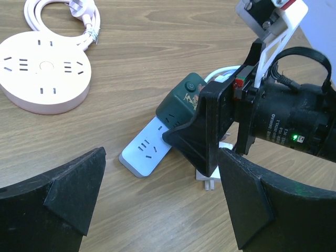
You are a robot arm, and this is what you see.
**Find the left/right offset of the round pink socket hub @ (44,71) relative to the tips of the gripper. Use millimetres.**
left 139 millimetres

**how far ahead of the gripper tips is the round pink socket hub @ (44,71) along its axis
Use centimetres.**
12.1 centimetres

